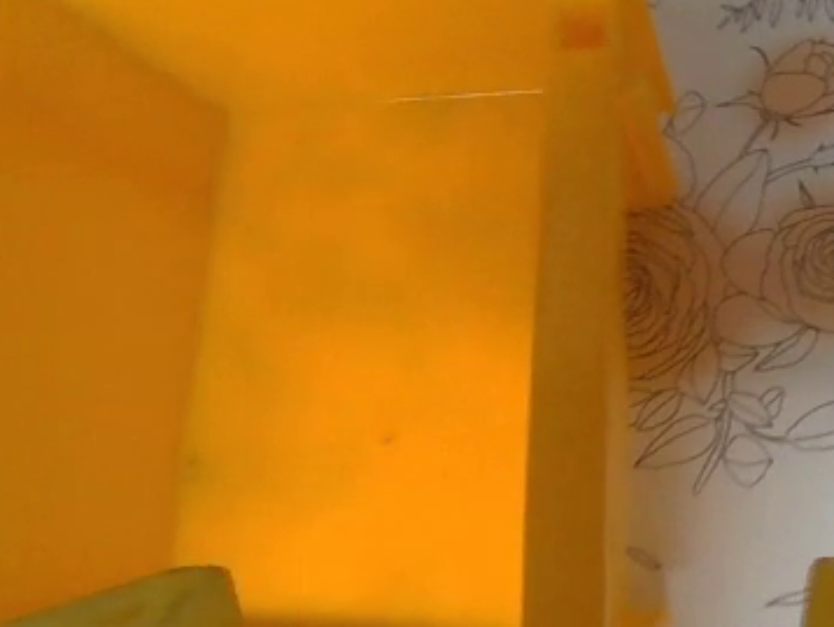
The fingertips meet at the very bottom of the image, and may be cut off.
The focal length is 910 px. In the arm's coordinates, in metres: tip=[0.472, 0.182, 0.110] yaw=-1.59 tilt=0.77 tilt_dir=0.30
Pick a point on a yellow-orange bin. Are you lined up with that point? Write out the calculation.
Yellow-orange bin: pixel (280, 143)
Where the gripper would land, going straight down: (563, 592)
Offset right in the picture ≈ -0.082 m
Offset up in the picture ≈ 0.096 m
Picture right, in the arm's axes = (cos(yaw), sin(yaw)) = (cos(-1.59), sin(-1.59)) = (-0.019, -1.000)
Picture up, in the arm's axes = (-sin(yaw), cos(yaw)) = (1.000, -0.019)
Move = offset right · picture right + offset up · picture up = -0.082 · (-0.019, -1.000) + 0.096 · (1.000, -0.019) = (0.098, 0.080) m
Target = tip + move = (0.472, 0.182) + (0.098, 0.080) = (0.570, 0.262) m
Length of the move = √(0.098² + 0.080²) = 0.127 m
Lined up (within 0.02 m)? 0.127 ≥ 0.02, so no
